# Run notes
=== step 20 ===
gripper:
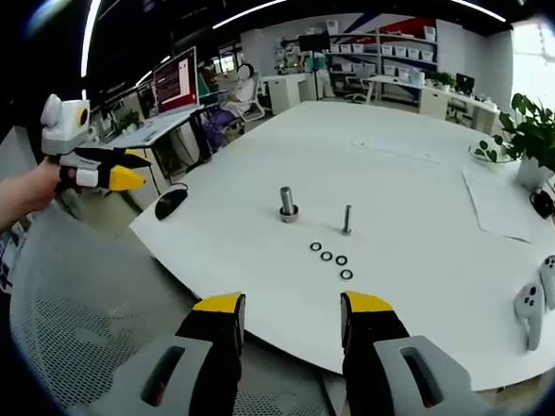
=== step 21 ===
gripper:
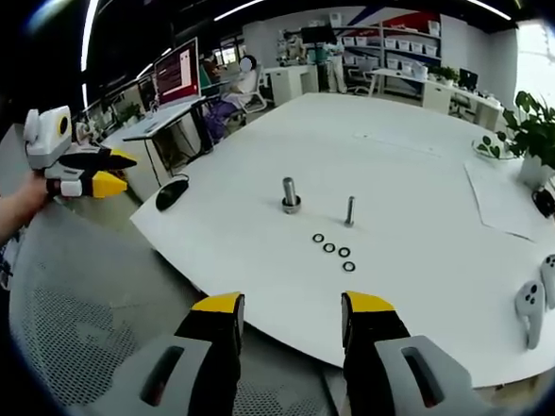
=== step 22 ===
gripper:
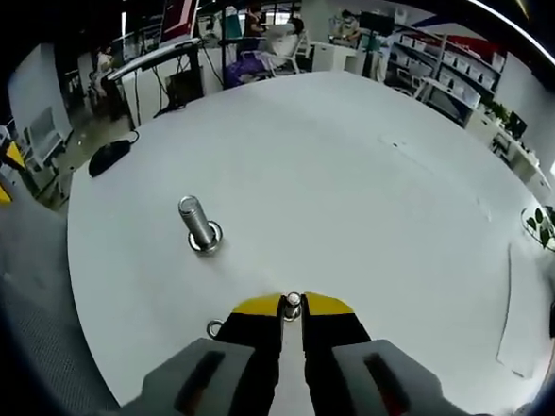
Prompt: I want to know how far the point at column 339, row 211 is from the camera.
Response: ~9.1 inches.

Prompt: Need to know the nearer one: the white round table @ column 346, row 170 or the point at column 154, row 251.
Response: The point at column 154, row 251.

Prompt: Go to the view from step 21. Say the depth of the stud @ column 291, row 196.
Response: ~13.8 inches.

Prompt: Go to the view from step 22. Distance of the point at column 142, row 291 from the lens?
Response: ~6.3 inches.

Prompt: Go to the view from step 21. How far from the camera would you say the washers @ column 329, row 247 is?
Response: ~11.8 inches.

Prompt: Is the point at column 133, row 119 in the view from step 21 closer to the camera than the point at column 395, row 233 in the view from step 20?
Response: No.

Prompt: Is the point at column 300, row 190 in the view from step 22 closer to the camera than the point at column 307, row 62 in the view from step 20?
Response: Yes.

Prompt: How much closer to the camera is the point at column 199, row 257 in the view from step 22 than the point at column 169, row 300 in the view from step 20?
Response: 4.2 inches.

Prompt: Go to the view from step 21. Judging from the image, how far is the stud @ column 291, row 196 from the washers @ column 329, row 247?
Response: ~4.4 inches.

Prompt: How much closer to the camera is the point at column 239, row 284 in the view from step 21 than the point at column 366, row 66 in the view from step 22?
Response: 109.1 inches.

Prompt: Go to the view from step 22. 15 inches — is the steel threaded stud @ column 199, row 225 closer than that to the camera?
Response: Yes.

